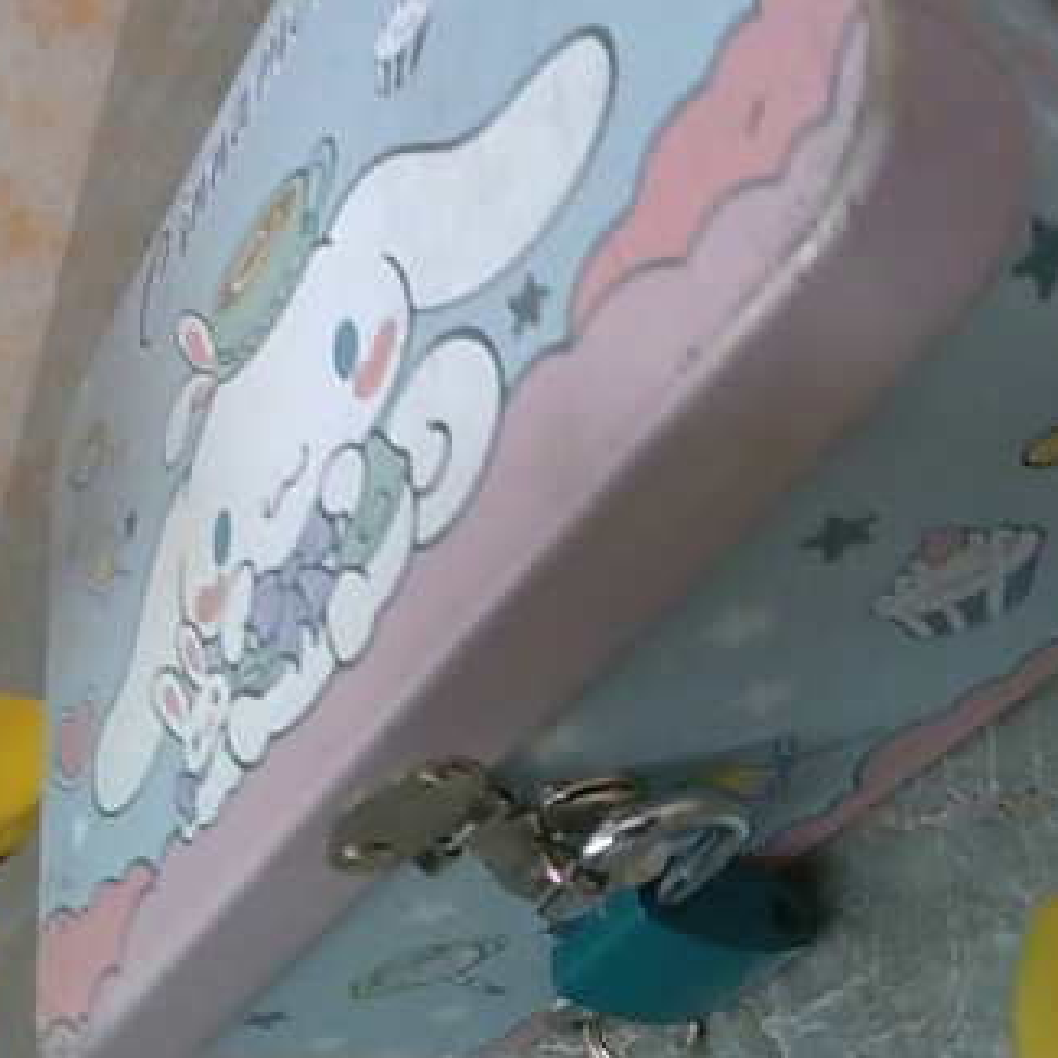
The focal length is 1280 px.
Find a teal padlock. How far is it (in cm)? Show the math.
Position in the image: (678, 939)
Edges: (551, 982), (825, 920)
Apparent size = √((825 - 551)² + (982 - 920)²) = 281 px
Actual size ≈ 3.6 cm
Distance = focal length × actual size / apparent size = 1280 × 3.6 / 281 = 16.4 cm
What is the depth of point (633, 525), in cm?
10.3
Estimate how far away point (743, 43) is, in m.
0.10
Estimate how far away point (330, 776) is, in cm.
12.7
